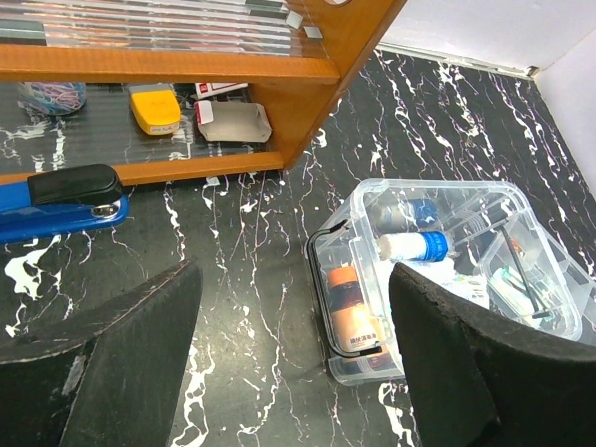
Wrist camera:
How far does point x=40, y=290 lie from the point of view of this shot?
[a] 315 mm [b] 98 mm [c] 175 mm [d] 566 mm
a
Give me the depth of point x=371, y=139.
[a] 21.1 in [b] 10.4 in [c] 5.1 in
a
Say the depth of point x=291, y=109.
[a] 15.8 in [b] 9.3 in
a
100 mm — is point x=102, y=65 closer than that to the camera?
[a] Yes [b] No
b
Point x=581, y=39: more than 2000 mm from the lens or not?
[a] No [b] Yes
a
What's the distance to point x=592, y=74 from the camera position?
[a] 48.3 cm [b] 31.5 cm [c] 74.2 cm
c
